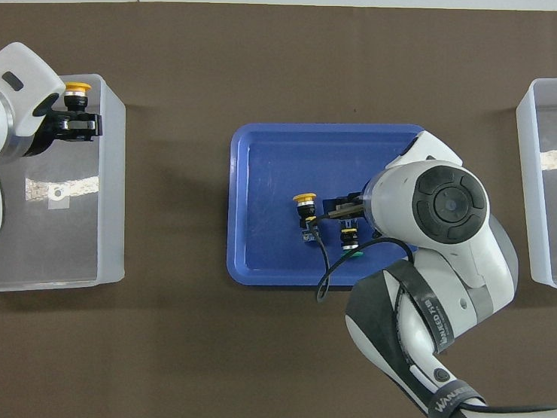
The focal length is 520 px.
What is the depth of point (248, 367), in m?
0.846
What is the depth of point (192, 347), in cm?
84.8
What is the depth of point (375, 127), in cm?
88.1
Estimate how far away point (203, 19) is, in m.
0.925
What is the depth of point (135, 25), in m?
0.924
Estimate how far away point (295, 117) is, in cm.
89.6
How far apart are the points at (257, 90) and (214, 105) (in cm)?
7.9
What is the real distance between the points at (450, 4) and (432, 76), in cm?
14.0
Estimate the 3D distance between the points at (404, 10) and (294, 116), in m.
0.280
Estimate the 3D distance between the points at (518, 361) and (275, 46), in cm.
68.6
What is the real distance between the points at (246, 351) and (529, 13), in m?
0.773
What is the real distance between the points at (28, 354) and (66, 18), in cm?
58.4
